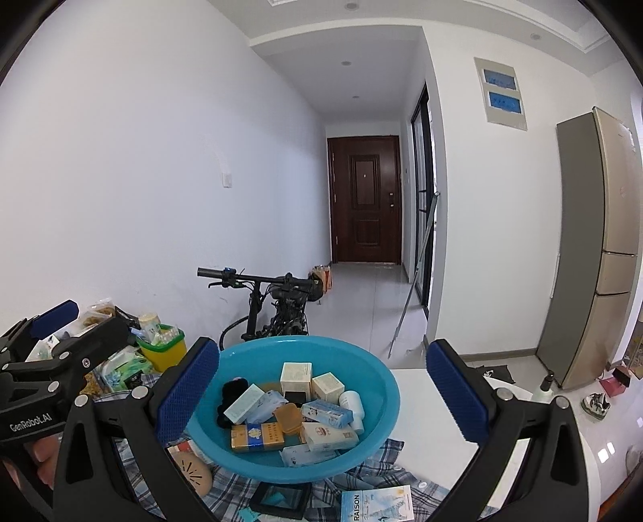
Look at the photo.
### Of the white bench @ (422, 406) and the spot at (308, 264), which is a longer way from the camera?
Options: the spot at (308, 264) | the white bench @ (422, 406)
the spot at (308, 264)

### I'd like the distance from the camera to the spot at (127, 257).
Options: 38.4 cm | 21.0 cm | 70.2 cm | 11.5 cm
70.2 cm

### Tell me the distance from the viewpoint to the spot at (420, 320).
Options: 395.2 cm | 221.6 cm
221.6 cm

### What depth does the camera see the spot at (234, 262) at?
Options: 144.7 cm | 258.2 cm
144.7 cm

